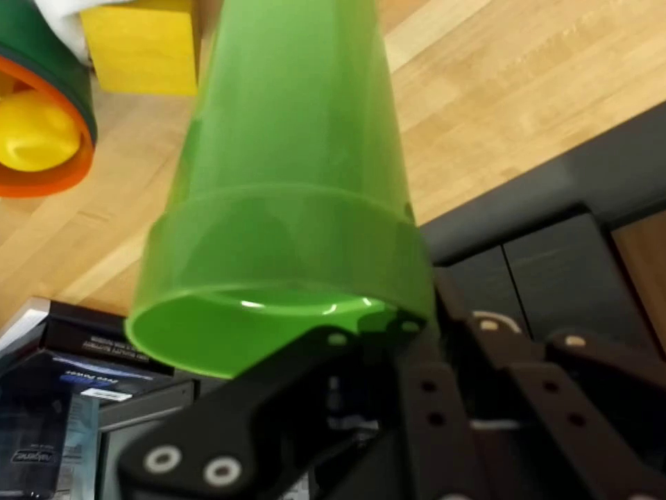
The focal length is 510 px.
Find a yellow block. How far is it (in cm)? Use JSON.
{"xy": [141, 33], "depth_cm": 24.8}
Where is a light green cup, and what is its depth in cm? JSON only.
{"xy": [286, 254], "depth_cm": 11.2}
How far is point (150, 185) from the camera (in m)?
0.420
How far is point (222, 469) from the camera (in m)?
0.084
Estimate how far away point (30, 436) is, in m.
0.641
